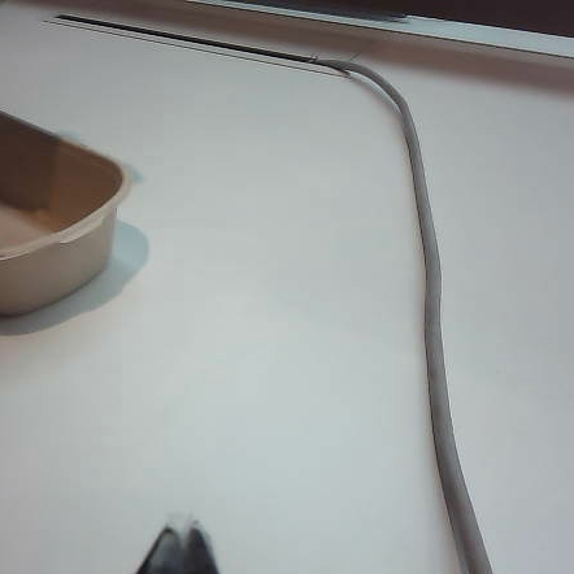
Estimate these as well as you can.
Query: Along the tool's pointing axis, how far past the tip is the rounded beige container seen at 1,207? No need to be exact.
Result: Something like 0.29 m.
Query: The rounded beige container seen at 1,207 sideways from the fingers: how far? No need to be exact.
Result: It's 0.14 m to the left.
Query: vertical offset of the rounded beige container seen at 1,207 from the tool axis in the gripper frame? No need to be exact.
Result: Shift 0.06 m down.
